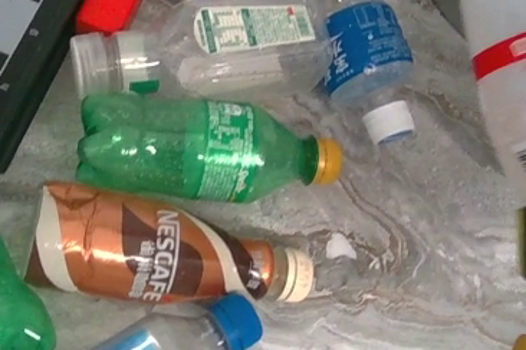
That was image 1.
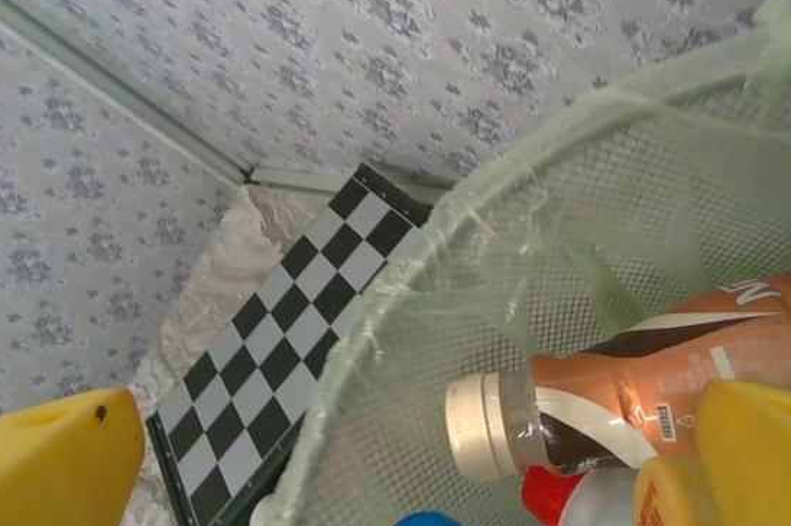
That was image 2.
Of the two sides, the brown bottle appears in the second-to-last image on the left.
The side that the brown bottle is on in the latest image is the right.
